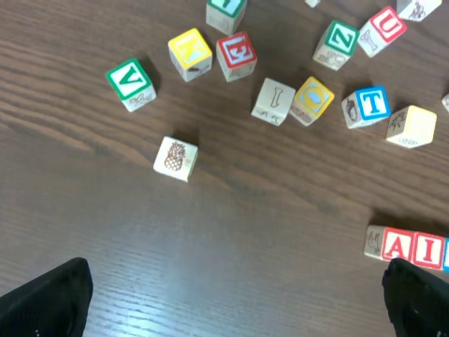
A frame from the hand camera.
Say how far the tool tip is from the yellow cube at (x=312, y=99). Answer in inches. 8.6 inches
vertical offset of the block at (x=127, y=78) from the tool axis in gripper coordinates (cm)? up: 2.7 centimetres
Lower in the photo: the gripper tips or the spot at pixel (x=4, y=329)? the spot at pixel (x=4, y=329)
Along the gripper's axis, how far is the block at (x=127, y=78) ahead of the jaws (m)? 0.197 metres
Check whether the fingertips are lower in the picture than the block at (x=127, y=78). yes
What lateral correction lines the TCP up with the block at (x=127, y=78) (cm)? left: 9.2 centimetres
